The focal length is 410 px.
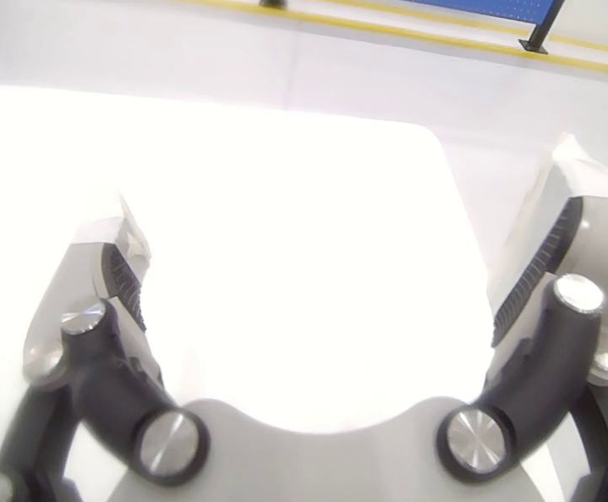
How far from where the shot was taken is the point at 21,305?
293 millimetres

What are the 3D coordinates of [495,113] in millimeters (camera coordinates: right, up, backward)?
(807, 573, -1610)

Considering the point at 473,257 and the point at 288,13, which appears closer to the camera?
the point at 473,257

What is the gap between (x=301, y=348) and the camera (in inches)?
11.57

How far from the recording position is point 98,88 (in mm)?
1436

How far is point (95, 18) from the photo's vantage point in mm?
1682

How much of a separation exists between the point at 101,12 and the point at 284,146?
1.850 meters

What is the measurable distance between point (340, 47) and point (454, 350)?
5.734 feet

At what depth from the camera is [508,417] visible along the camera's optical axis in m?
0.066

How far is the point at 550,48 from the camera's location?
1.972 metres

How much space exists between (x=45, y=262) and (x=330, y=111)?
51.97 inches

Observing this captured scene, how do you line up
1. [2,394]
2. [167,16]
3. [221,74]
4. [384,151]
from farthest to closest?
[167,16] → [221,74] → [384,151] → [2,394]

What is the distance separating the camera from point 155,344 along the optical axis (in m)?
0.288

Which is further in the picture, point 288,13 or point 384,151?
point 288,13

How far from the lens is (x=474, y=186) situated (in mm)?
1372

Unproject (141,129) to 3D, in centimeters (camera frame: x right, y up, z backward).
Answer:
(-16.5, 12.0, -40.4)

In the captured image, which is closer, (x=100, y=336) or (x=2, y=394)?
(x=100, y=336)

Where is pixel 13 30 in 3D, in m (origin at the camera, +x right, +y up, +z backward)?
(-1.208, 0.889, -1.573)

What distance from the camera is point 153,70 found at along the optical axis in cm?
151.8

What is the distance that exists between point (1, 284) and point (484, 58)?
214.3cm

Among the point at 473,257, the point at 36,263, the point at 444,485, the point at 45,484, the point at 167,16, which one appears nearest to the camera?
the point at 444,485

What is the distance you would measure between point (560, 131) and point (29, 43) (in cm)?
222.1

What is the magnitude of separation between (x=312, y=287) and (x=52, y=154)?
268 millimetres
